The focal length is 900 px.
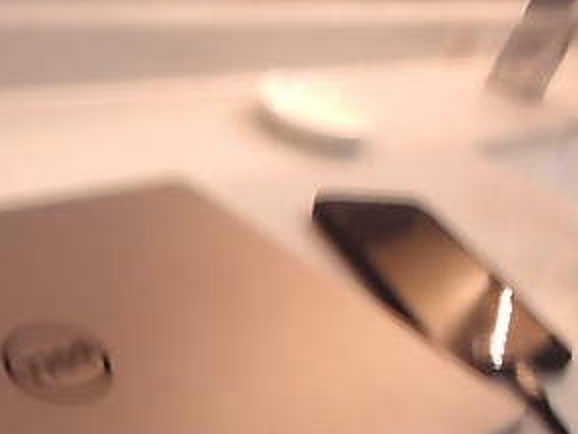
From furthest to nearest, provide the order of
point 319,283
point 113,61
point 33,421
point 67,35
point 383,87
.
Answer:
point 383,87 > point 113,61 > point 67,35 > point 319,283 > point 33,421

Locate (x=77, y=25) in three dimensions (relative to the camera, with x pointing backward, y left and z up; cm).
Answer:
(-61.0, 14.1, 12.7)

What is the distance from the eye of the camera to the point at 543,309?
0.524 metres

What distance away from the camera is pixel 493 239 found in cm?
59.8

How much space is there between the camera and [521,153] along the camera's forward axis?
0.782m

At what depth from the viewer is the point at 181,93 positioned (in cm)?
69.3

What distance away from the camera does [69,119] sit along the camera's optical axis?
0.592 m

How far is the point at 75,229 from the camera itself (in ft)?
1.379

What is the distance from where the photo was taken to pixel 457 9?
0.951 m

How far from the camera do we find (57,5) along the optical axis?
61.0 cm

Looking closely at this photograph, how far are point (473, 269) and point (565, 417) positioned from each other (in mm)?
118

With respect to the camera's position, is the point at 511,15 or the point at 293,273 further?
the point at 511,15

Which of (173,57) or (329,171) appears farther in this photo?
(173,57)

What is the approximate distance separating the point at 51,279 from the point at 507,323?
9.34 inches

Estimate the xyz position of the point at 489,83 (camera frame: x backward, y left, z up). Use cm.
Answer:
(-95.1, -19.7, 13.1)

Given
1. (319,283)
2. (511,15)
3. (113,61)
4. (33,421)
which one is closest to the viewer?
(33,421)

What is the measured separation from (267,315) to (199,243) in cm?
6.4

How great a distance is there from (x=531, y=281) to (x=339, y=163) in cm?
16.2

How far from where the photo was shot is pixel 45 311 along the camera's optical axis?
35.4cm

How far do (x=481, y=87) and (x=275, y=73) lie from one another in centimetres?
25.6

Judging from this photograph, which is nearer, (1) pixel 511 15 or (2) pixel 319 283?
(2) pixel 319 283

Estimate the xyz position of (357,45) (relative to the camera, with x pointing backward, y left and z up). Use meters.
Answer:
(-0.845, -0.059, 0.152)

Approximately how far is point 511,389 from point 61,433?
0.754ft
